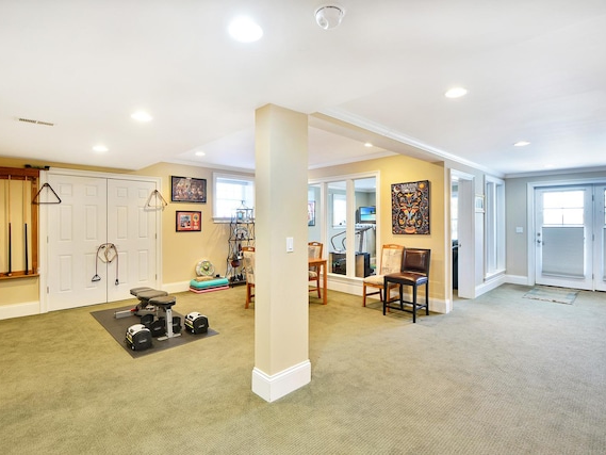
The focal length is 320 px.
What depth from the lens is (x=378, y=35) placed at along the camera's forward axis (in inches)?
61.1

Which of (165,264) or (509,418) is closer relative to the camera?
(509,418)

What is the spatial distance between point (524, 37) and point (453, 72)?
0.59 m

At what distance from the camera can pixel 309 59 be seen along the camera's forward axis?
177cm

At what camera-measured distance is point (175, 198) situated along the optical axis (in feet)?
19.9

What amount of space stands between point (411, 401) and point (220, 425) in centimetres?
139

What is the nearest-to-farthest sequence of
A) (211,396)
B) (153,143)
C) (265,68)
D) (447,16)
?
(447,16)
(265,68)
(211,396)
(153,143)

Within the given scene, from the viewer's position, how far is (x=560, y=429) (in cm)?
203

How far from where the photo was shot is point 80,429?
2.12m

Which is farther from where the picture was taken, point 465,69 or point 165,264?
point 165,264

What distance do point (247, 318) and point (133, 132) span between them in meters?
2.68

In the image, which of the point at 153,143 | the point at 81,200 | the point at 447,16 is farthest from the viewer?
the point at 81,200

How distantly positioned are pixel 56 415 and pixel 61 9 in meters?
2.54

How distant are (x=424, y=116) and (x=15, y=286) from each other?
19.3ft

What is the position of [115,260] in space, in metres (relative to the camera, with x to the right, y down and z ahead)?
(-3.19, 0.56, 5.46)

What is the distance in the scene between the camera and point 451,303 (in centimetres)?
472

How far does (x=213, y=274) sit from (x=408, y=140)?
178 inches

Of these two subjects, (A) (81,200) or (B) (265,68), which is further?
(A) (81,200)

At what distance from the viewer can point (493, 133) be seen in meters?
3.66

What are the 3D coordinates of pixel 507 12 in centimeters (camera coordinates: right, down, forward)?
(91, -96, 139)

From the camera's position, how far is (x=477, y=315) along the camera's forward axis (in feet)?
14.7

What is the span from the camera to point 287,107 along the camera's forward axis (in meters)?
2.46

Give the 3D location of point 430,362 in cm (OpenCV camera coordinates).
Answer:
(123, 130, 302)
